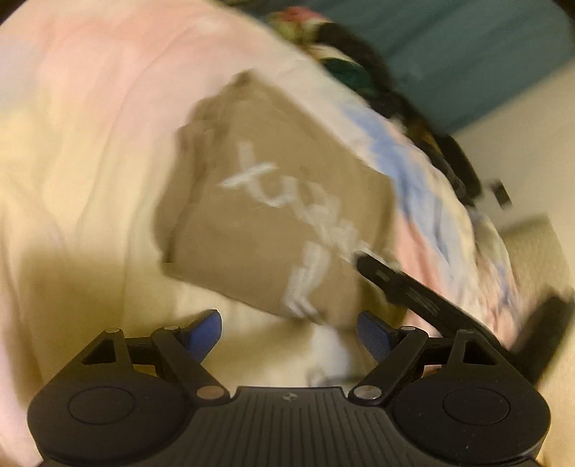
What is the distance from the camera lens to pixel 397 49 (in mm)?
1115

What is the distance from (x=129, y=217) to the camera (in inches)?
5.70

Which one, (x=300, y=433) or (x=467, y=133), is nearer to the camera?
(x=300, y=433)

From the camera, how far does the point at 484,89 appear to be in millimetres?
1170

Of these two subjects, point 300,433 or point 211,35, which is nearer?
point 300,433

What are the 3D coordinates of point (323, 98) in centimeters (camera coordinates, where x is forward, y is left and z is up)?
(35.2, -6.1, 22.8)

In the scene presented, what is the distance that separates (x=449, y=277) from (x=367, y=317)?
0.375 metres

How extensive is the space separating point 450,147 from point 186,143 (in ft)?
6.490

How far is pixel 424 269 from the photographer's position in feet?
1.137

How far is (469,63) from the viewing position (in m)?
1.043

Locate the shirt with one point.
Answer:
(273, 201)

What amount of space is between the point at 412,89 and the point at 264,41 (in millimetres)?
1497

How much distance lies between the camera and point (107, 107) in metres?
0.152

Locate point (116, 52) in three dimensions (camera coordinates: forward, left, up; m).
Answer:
(0.160, 0.156, 0.185)

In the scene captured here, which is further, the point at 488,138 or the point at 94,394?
the point at 488,138

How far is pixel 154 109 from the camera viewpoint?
0.177m

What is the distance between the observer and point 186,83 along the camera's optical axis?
0.205 meters

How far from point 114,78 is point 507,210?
1913 mm
